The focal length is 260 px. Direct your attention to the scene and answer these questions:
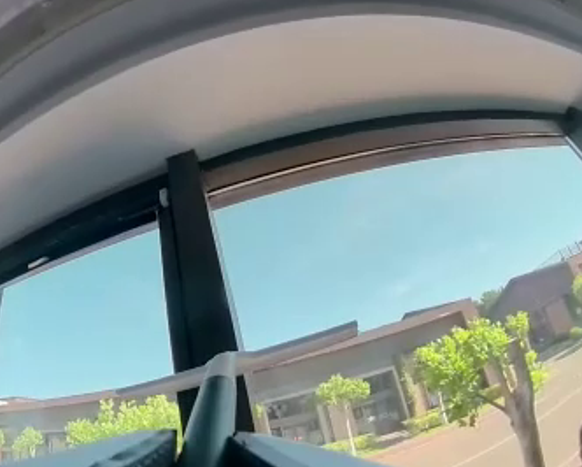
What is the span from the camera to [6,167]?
0.402 meters

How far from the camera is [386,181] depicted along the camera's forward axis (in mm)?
695

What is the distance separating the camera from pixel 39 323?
49.0 cm

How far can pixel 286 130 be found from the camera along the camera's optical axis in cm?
67.6

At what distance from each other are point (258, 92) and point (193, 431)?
2.066 ft

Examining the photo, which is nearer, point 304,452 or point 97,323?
point 304,452

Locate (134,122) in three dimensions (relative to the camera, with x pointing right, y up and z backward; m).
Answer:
(-0.309, 0.255, -0.506)

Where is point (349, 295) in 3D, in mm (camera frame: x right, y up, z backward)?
(120, -120, -542)

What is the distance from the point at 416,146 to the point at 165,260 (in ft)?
2.274

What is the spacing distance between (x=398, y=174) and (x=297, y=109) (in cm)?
28.9

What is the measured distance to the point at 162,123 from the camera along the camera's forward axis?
21.29 inches

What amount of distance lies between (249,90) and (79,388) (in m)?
0.786

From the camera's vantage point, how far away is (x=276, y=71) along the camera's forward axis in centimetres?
55.5

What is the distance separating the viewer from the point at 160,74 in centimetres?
45.7

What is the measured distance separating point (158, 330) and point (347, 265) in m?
0.433

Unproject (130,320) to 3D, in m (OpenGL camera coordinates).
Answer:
(-0.366, -0.190, -0.516)

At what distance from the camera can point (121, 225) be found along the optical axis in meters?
0.538

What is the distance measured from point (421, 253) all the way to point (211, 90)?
548mm

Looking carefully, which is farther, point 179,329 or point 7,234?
point 7,234

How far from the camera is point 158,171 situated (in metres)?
0.621

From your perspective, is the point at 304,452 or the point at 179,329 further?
the point at 179,329
